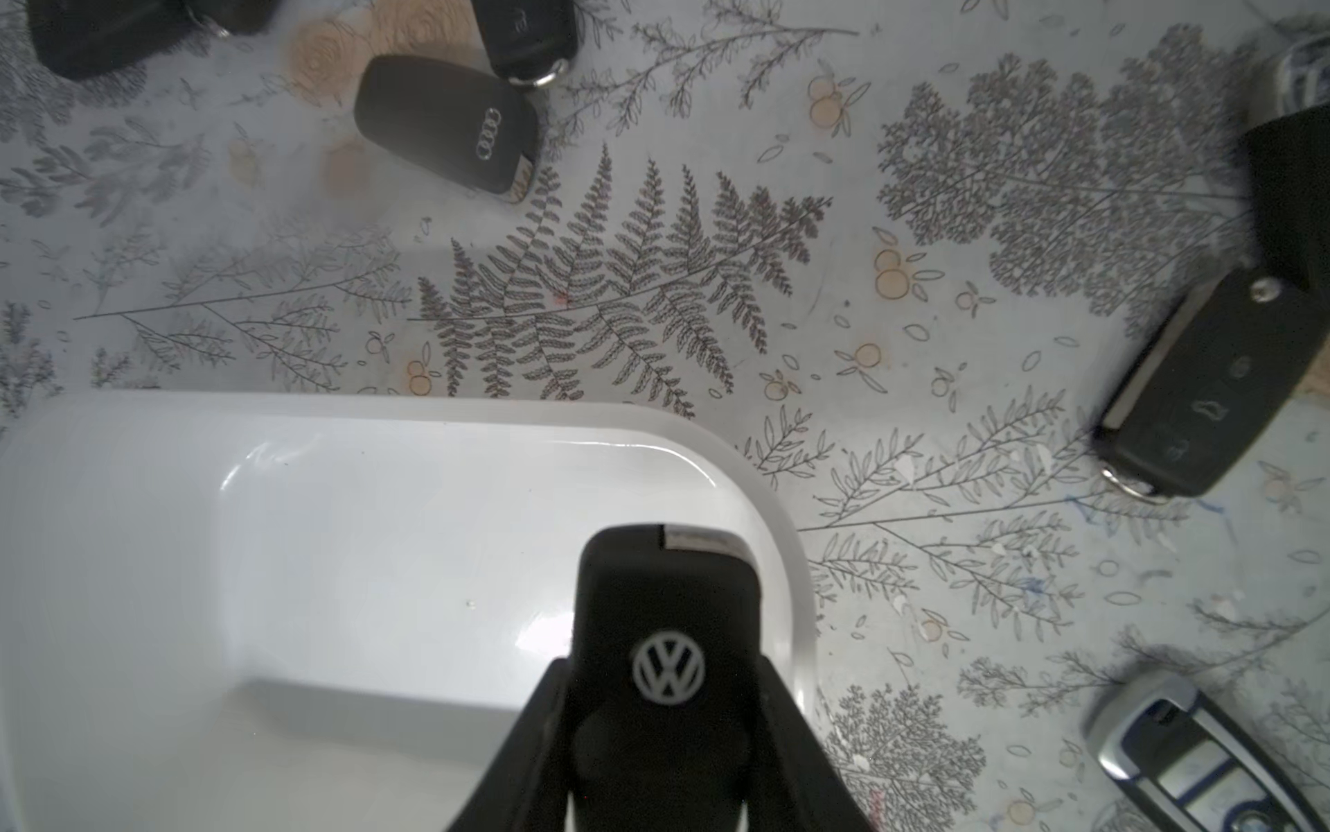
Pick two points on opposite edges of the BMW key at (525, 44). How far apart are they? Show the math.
Physical size ≈ 3.2 cm
Edges: (484, 44), (577, 44)
Size in the image = 577 - 484 = 93 px
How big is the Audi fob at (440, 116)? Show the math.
Physical size ≈ 6.7 cm
Edges: (359, 88), (537, 151)
Size in the image = sqrt((537 - 359)^2 + (151 - 88)^2) = 189 px
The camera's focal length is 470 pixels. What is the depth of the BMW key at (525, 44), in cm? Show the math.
Depth = focal length * physical size / size in the image = 470 * 3.2 / 93 = 16.2 cm
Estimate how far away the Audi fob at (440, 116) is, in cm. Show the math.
Depth = focal length * physical size / size in the image = 470 * 6.7 / 189 = 16.7 cm
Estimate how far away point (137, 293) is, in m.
0.201
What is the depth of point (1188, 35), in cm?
14.7
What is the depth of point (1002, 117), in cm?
15.5
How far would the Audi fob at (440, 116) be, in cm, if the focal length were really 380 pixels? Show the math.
Depth = focal length * physical size / size in the image = 380 * 6.7 / 189 = 13.5 cm
